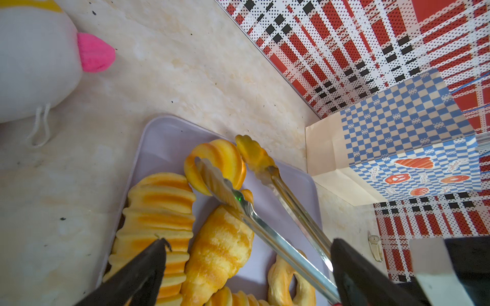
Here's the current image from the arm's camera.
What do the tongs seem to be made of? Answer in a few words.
Shiny metal, with gold-coloured tips
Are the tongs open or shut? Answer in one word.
Open
In the approach direction, what's the distance between the fingertips and the loaves at (159, 212)?
approx. 5.5 cm
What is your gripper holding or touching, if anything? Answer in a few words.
A pair of metal tongs
Could you tell me how far to the left or right the loaves at (159, 212) is from the fingers?
7.9 cm to the left
